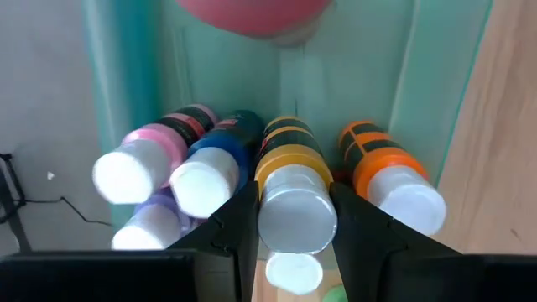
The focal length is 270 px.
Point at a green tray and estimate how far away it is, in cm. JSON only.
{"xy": [381, 68], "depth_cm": 18.3}
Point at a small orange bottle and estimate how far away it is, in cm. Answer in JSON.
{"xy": [387, 172], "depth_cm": 11.7}
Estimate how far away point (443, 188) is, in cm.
20.7
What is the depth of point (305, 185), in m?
0.087
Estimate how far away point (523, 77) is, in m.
0.175
